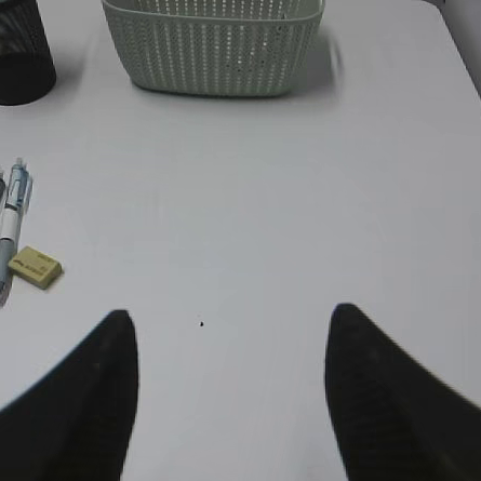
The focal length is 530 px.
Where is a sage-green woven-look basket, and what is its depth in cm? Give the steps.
Location: (202, 48)
Edges: (116, 48), (308, 48)
Apparent size = 308 - 116 = 192 px
Real size ≈ 17.4 cm
Distance from the camera = focal length * real size / apparent size = 530 * 17.4 / 192 = 48.0 cm
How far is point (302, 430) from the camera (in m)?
0.327
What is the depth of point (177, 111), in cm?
50.6
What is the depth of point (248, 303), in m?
0.380
